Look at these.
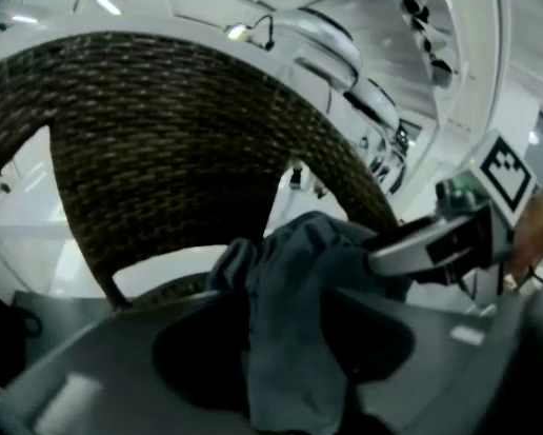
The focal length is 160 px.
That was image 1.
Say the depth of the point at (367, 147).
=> 426 mm.
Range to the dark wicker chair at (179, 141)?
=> 144 mm.
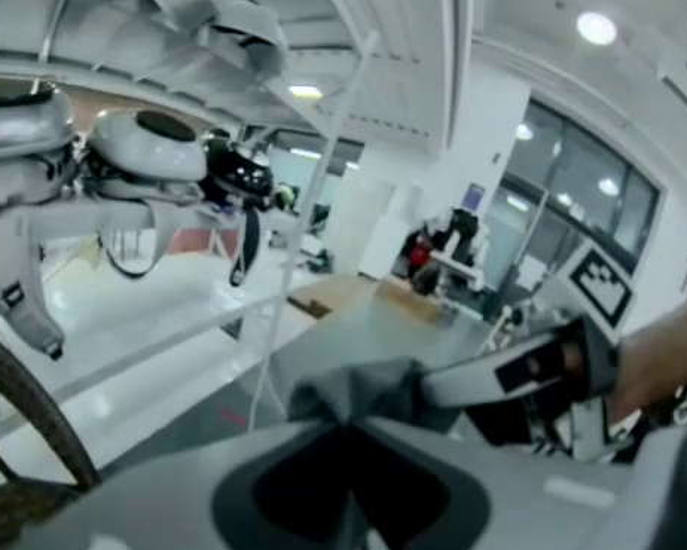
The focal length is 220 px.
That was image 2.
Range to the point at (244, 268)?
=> 679 mm.
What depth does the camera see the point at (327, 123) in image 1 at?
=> 204 mm.
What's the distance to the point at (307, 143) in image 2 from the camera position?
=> 4597 mm.
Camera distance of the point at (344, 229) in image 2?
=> 3847 mm.
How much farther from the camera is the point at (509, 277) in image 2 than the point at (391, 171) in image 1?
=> 2965 mm.
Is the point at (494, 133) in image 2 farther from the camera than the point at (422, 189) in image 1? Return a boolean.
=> True
